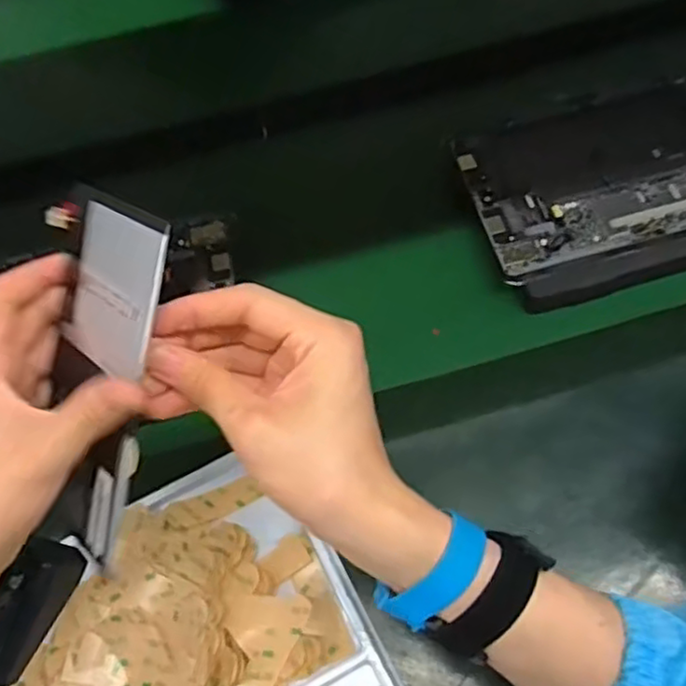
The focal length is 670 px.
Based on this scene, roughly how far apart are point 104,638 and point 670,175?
21.73 inches

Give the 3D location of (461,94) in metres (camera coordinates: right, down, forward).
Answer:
(0.113, -0.235, 0.639)

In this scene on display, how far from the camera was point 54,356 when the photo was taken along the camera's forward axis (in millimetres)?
365

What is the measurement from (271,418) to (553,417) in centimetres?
26.7

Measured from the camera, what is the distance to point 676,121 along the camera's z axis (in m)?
0.59

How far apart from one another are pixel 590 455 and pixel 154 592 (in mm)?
309

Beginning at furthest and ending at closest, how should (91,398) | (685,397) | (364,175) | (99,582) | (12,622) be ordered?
(364,175) → (685,397) → (99,582) → (12,622) → (91,398)

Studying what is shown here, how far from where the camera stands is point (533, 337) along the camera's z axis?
0.52m

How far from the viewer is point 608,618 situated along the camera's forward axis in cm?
30.9

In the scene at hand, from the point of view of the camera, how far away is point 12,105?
26.42 inches

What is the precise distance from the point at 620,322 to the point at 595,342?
2.7cm

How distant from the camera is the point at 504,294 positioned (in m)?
0.54

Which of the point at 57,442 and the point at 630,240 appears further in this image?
the point at 630,240

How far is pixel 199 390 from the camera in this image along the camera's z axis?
1.021ft

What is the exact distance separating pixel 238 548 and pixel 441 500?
0.466ft

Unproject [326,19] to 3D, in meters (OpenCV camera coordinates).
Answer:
(-0.018, -0.365, 0.770)

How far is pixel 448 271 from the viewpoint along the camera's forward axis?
556 mm

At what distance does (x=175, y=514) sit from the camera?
1.487 feet

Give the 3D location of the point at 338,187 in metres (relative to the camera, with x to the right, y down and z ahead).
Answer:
(-0.003, -0.138, 0.602)

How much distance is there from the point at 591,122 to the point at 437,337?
0.25 meters

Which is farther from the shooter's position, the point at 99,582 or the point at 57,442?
the point at 99,582

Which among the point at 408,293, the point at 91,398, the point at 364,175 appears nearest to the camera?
the point at 91,398

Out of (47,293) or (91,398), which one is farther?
(47,293)
